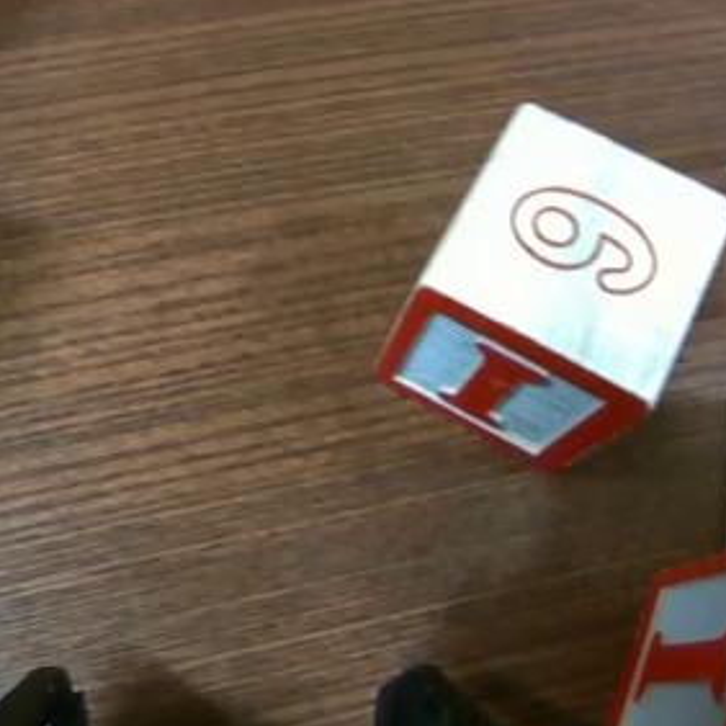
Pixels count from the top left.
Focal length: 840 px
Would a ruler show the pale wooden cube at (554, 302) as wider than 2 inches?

No

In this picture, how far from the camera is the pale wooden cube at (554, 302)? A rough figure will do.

I'd say 4 inches.

